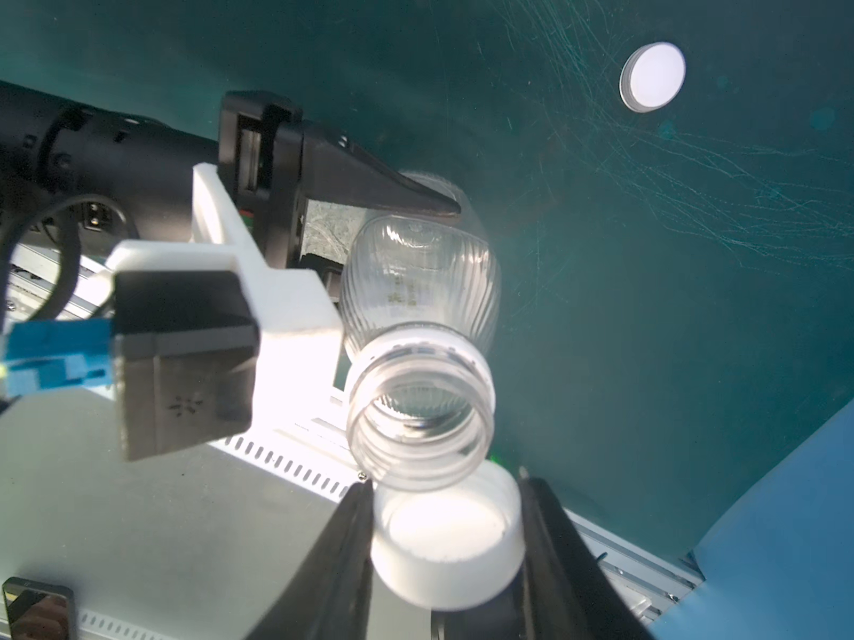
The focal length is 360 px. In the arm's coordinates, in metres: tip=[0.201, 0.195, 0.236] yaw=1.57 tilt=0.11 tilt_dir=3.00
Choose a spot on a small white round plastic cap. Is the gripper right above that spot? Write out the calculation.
Small white round plastic cap: pixel (653, 76)
Spot straight below the gripper: (438, 265)
Error right in the picture ≈ 0.152 m
Error up in the picture ≈ 0.132 m
Picture right, in the arm's axes = (cos(yaw), sin(yaw)) = (cos(1.57), sin(1.57)) = (0.001, 1.000)
Picture up, in the arm's axes = (-sin(yaw), cos(yaw)) = (-1.000, 0.001)
Move = error right × picture right + error up × picture up = 0.152 × (0.001, 1.000) + 0.132 × (-1.000, 0.001) = (-0.132, 0.152) m
Goal = tip + move = (0.201, 0.195) + (-0.132, 0.152) = (0.069, 0.347) m
Length of the move = √((-0.132)² + 0.152²) = 0.201 m
Lined up (within 0.02 m)? 0.201 ≥ 0.02, so no
